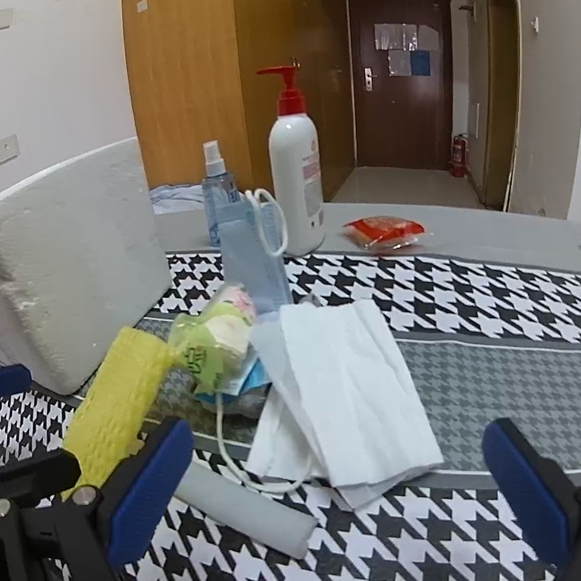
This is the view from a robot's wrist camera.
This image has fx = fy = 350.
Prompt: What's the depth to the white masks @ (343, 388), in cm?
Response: The white masks @ (343, 388) sits about 18.6 centimetres away.

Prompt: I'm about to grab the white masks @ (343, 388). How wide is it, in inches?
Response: 3.6 inches

